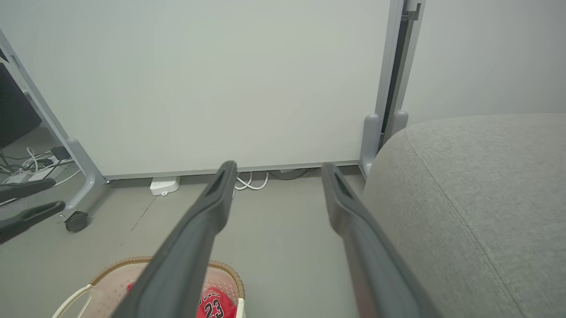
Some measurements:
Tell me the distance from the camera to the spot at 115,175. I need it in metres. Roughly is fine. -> 0.77 meters
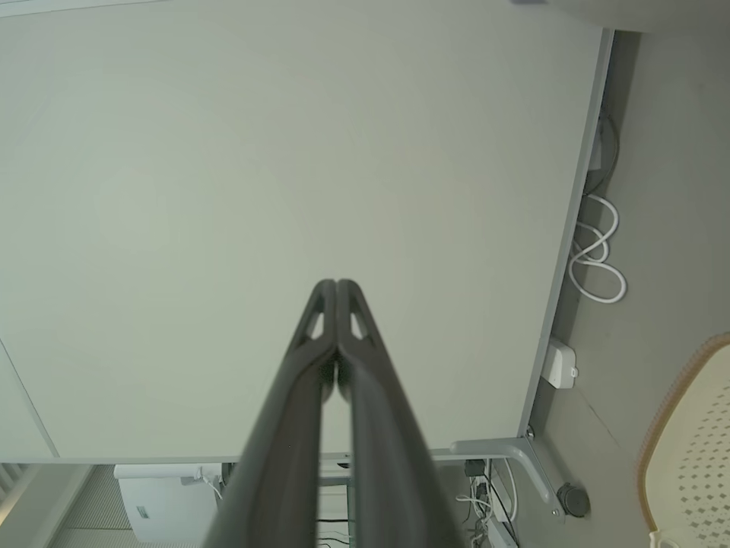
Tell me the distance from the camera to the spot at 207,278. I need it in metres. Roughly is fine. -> 0.69 meters
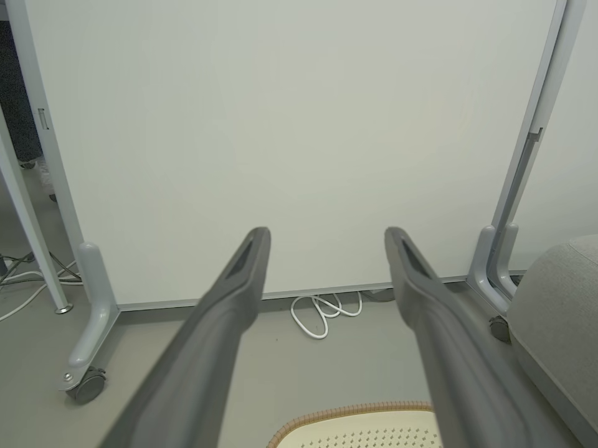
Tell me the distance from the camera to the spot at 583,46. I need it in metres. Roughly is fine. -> 0.57 meters
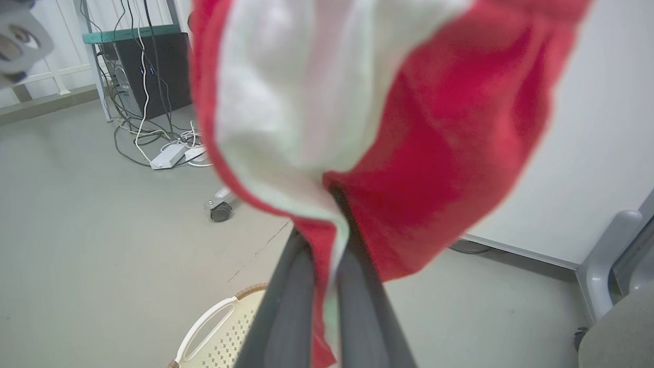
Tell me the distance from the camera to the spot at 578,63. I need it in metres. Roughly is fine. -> 0.39 meters
